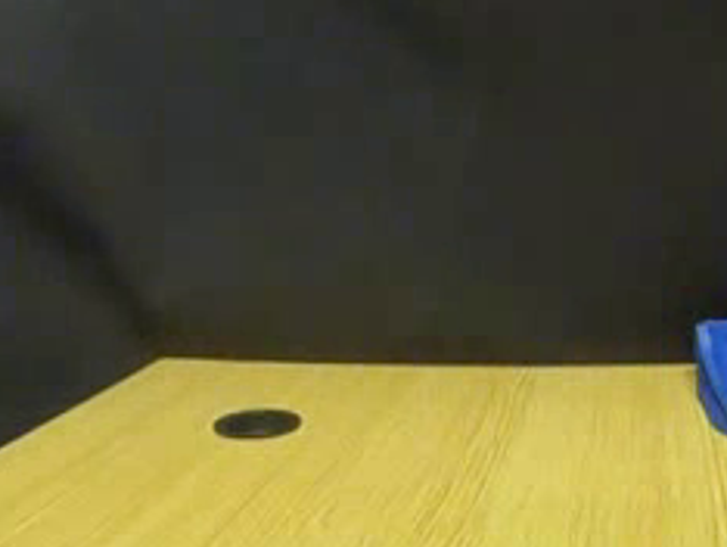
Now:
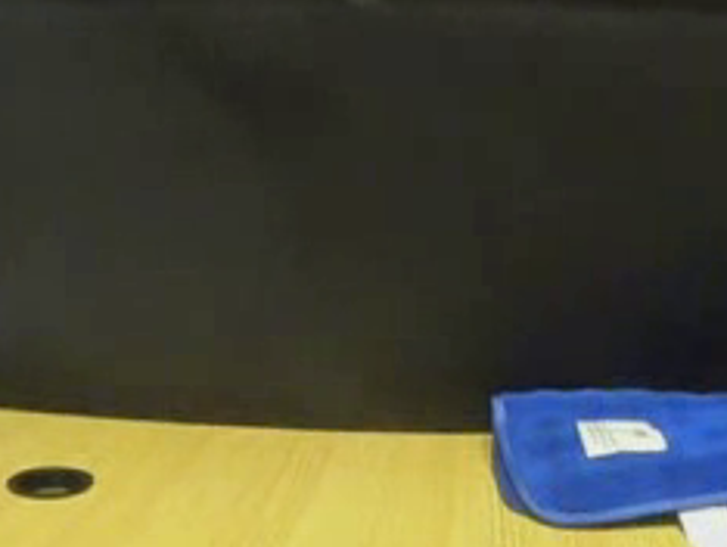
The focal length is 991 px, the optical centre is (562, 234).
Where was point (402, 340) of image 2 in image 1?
[609, 273]
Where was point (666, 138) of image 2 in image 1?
out of view
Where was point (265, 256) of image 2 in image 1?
[470, 195]
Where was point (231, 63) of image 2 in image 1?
[426, 6]
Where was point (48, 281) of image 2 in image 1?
[250, 229]
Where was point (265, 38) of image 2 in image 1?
out of view
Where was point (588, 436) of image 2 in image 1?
out of view
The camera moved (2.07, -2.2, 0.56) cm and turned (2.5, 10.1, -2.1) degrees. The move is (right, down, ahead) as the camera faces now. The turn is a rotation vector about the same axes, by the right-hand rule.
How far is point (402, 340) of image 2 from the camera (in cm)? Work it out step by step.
In image 1: (609, 273)
Lens distortion: too large to triangulate
Depth ≈ 66.7 cm
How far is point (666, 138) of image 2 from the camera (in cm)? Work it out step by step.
In image 1: out of view, so can't triangulate
Depth ≈ 63.5 cm
